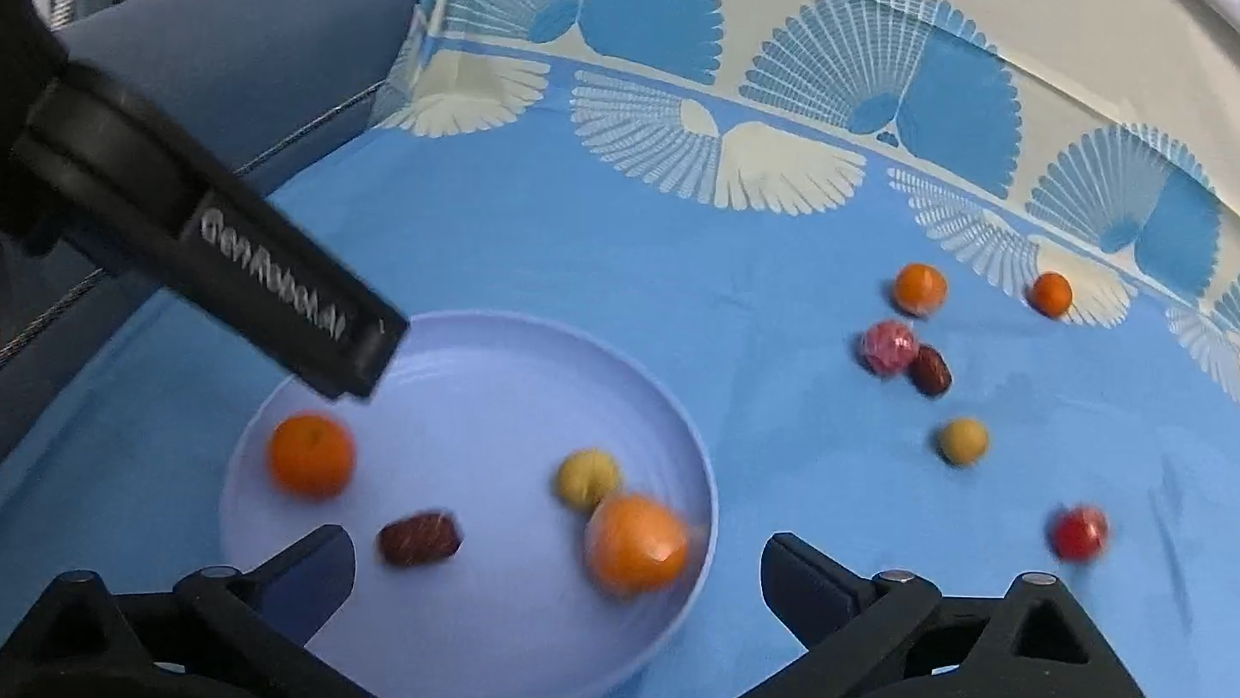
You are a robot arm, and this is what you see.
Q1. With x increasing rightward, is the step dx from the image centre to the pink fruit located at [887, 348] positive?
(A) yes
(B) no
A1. A

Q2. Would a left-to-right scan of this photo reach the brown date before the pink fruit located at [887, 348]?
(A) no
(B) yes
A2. B

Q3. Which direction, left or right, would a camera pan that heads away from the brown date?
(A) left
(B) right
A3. B

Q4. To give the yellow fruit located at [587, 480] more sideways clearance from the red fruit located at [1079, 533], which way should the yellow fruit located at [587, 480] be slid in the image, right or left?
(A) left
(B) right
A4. A

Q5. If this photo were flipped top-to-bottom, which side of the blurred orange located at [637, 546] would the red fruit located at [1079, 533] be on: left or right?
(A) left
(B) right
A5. B

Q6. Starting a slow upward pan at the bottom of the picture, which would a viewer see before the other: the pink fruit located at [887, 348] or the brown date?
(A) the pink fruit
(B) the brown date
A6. B

